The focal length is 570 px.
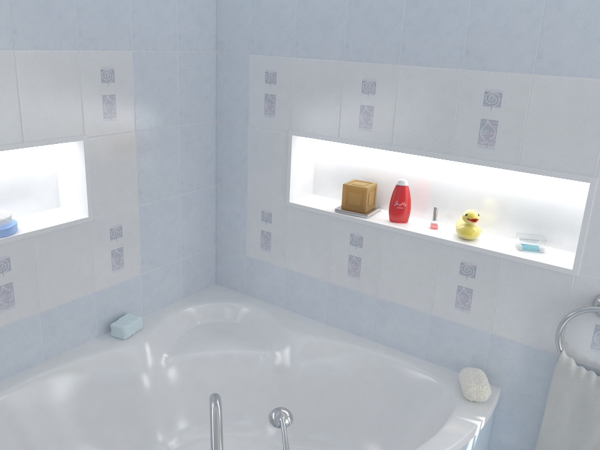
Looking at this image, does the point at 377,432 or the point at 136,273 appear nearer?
the point at 377,432

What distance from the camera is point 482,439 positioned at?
222cm

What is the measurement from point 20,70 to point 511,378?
2.16m

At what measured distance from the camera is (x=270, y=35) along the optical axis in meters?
2.55

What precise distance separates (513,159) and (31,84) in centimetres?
175

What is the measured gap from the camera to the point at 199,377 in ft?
8.56

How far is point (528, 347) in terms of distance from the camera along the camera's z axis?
7.22 feet

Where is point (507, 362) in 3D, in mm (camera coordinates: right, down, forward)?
(816, 541, 2264)

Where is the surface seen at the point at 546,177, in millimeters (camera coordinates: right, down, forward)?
(945, -181, 2201)

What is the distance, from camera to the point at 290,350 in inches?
103

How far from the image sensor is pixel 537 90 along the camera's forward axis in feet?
6.46

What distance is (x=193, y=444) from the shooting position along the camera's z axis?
253cm

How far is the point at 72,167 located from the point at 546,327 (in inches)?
77.2

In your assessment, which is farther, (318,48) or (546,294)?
(318,48)

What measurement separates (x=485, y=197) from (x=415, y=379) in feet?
2.67

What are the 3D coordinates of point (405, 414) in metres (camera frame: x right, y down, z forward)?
(0.44, 0.80, 2.41)

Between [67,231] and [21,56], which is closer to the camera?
[21,56]

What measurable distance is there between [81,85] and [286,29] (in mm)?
897

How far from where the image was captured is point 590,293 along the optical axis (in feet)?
6.64

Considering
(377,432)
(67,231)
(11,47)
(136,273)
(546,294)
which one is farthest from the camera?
(136,273)

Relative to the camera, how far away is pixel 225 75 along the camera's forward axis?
2752mm

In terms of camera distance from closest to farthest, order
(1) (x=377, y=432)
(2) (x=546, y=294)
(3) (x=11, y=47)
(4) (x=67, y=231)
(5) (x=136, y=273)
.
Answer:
(3) (x=11, y=47), (2) (x=546, y=294), (4) (x=67, y=231), (1) (x=377, y=432), (5) (x=136, y=273)

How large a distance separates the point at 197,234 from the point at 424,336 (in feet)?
4.04
